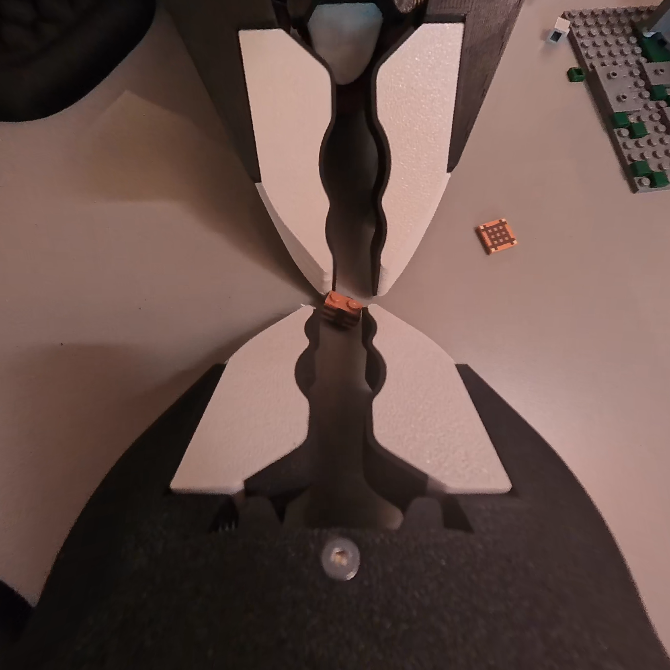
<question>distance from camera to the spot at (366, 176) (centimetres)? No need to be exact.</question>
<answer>17</answer>
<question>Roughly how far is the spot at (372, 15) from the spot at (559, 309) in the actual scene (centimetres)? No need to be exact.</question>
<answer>15</answer>
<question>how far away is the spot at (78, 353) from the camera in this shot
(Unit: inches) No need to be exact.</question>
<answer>6</answer>
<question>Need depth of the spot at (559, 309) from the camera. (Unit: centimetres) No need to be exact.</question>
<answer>16</answer>
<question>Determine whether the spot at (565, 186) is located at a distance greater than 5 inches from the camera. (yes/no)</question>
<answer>yes</answer>
